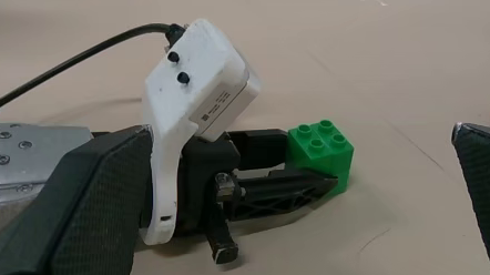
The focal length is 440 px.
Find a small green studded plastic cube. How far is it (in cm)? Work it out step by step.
Location: (319, 149)
Edges: (288, 154), (352, 159)
Size in the image = √((352 - 288)² + (159 - 154)²) = 64 px
True size ≈ 3.8 cm
Distance from the camera = focal length × true size / size in the image = 440 × 3.8 / 64 = 26.1 cm
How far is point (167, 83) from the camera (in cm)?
20.1
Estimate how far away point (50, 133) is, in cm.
20.7
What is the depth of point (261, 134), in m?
0.268
